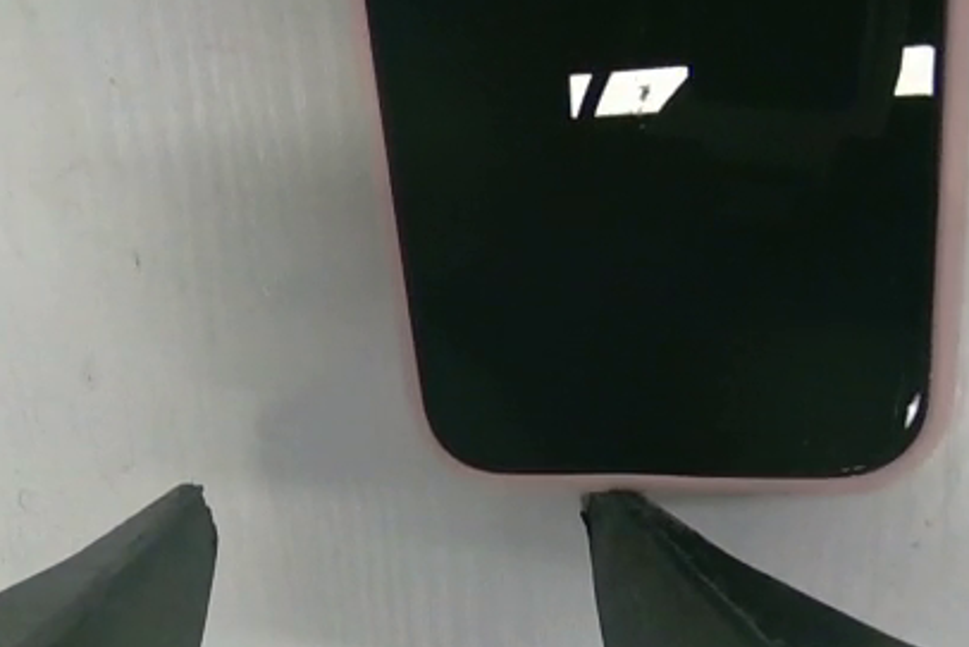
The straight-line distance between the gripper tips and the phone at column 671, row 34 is 7.9 centimeters.
